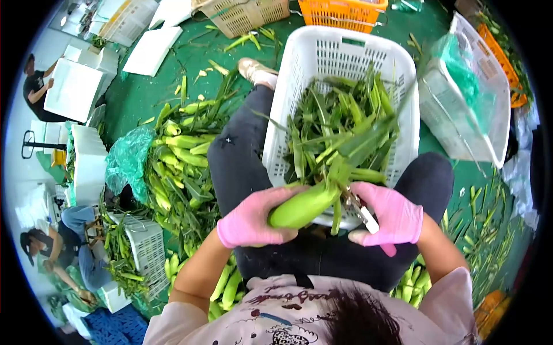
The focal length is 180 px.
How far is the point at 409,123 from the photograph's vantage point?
15.28 inches

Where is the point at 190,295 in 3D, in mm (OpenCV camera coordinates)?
(-181, 272, 278)

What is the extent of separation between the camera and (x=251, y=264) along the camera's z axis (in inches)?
15.22

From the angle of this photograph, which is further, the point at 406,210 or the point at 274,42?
the point at 274,42

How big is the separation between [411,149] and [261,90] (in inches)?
21.31

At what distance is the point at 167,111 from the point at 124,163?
1.359ft

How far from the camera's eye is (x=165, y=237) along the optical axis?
3.009ft

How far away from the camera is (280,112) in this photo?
47.9 cm

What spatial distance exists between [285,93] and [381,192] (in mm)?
378

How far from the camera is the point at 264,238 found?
250mm

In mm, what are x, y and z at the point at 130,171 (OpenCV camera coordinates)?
(-867, 12, 808)

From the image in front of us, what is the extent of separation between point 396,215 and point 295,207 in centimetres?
15.0

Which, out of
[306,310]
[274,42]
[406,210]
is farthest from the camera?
[274,42]

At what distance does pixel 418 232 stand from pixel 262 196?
250 millimetres

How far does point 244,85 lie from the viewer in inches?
31.73

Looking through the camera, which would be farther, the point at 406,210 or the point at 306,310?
the point at 406,210

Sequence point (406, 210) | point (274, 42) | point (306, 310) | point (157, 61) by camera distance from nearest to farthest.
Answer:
point (306, 310)
point (406, 210)
point (274, 42)
point (157, 61)

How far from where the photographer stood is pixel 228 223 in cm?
26.8

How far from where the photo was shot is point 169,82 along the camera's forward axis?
91.4cm

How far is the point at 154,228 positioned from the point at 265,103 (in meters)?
0.950

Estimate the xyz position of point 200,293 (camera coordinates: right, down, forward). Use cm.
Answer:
(-15.6, 26.2, 28.3)

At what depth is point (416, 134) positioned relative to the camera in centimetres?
36.8
